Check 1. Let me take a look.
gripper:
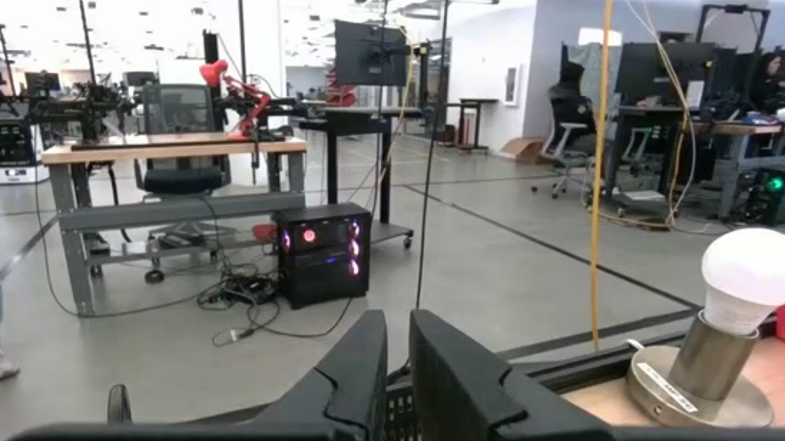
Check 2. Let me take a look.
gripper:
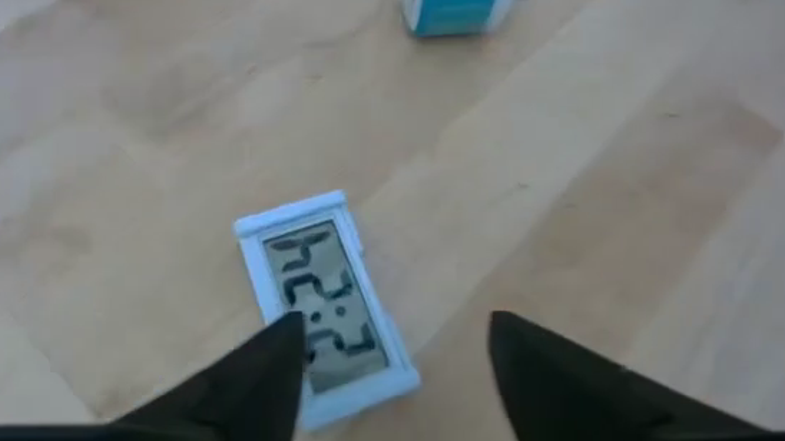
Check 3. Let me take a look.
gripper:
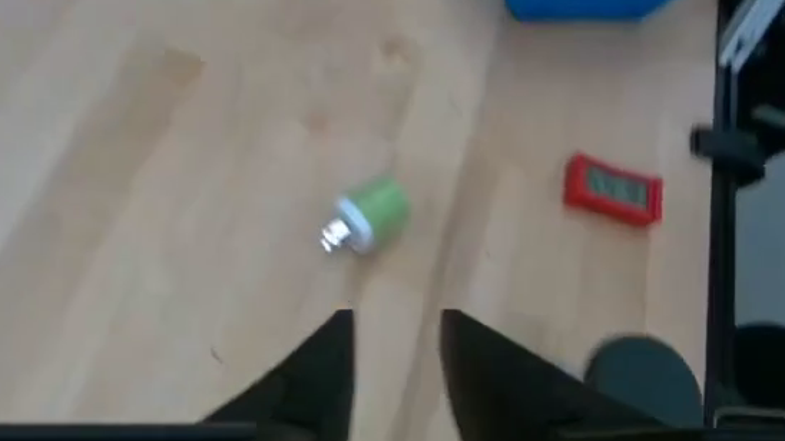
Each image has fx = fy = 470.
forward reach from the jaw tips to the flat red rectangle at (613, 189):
20.4 cm
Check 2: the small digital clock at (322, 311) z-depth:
13.0 cm
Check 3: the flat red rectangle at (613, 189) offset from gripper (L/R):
Right 16.3 cm
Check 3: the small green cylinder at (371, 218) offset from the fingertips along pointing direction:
14.8 cm
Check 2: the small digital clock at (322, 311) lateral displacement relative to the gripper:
Left 1.8 cm
